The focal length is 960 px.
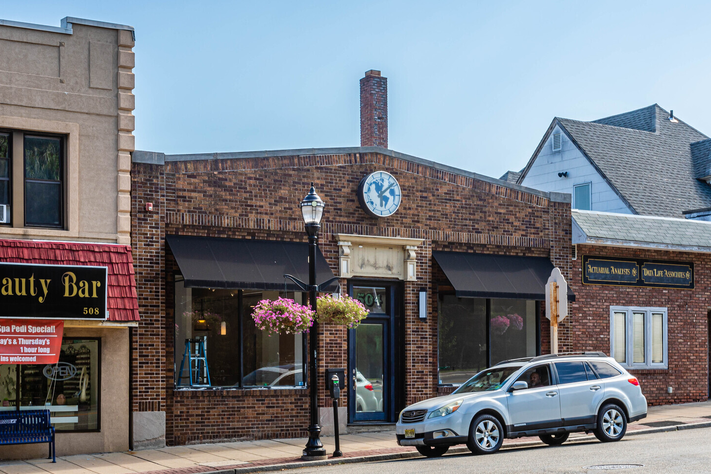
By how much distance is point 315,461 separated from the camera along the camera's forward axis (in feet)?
52.6

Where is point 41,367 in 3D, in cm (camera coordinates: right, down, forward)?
(-554, 230, 1701)

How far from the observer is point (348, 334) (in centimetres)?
2032

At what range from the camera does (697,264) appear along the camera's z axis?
83.3 ft

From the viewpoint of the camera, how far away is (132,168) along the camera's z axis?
18135mm

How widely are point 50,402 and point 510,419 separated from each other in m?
8.09

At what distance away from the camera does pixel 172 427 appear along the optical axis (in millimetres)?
18205

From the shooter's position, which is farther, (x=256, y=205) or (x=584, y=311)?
(x=584, y=311)

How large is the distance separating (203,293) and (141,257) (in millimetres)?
1426

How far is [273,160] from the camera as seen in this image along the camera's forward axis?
19688 mm

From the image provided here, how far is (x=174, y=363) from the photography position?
60.3ft

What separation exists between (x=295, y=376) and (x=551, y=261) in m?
7.15

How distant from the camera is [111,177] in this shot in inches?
697

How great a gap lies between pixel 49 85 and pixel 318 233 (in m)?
6.05

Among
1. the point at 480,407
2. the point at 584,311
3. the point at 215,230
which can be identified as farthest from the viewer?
the point at 584,311

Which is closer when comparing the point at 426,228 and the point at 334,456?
the point at 334,456

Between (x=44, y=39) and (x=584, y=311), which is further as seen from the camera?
(x=584, y=311)

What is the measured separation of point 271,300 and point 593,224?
8.87 m

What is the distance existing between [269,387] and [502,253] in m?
6.58

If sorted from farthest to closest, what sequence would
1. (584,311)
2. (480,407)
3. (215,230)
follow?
(584,311) → (215,230) → (480,407)

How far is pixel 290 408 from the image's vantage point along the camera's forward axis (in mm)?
19479

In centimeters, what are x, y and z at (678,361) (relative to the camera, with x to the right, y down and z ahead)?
(837, 323, 2479)

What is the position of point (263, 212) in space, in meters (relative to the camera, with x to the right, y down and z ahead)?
(-1.87, -0.50, 19.53)
